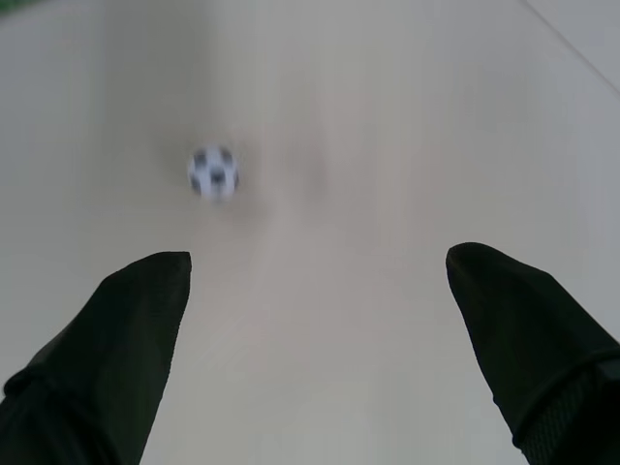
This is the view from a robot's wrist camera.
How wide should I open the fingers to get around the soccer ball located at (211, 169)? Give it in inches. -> 0.9
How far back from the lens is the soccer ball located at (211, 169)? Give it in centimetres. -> 17.3
